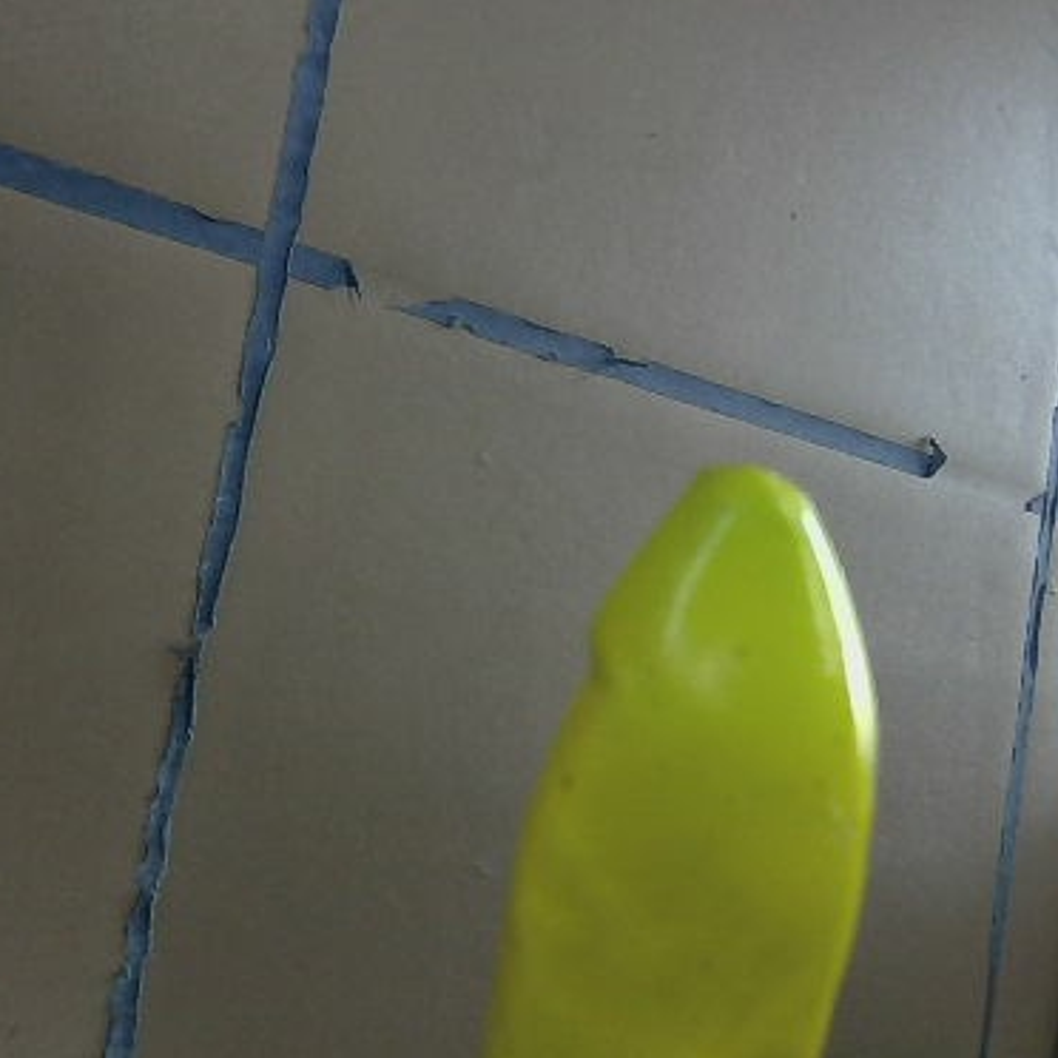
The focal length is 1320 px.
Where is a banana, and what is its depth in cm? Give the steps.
Position in the image: (695, 848)
Edges: (545, 776), (869, 837)
Span in the image = √((869 - 545)² + (837 - 776)²) = 330 px
True span ≈ 3.0 cm
Distance from the camera = focal length · true span / span in the image = 1320 · 3.0 / 330 = 12.0 cm
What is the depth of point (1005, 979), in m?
0.575
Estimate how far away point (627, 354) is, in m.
0.438
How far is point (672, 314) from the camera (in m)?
0.450
